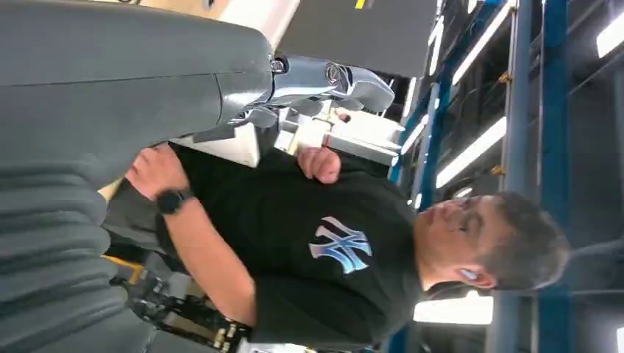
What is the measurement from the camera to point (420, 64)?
475mm
